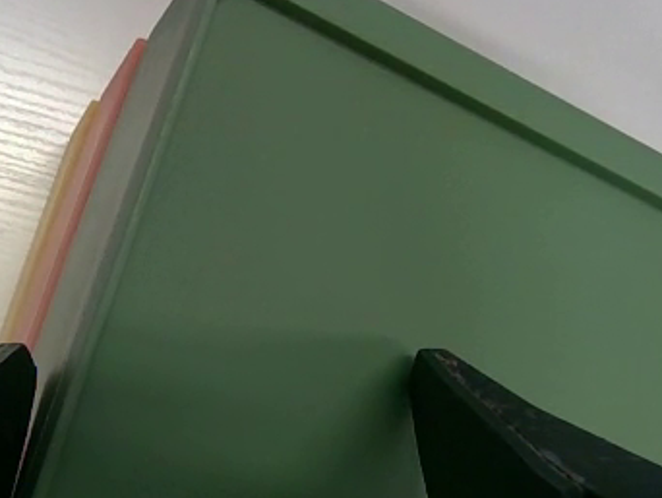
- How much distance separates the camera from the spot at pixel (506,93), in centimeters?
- 16.0 centimeters
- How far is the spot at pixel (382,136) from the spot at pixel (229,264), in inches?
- 1.6 inches
